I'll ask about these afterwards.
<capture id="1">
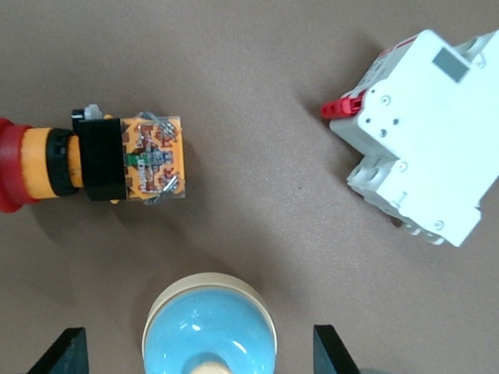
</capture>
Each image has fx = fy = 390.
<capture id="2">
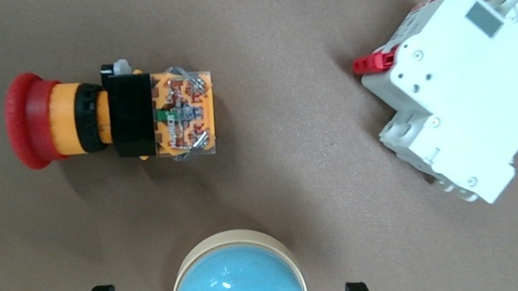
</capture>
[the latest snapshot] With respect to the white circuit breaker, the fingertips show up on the left side of the frame.
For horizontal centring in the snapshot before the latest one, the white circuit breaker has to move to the left.
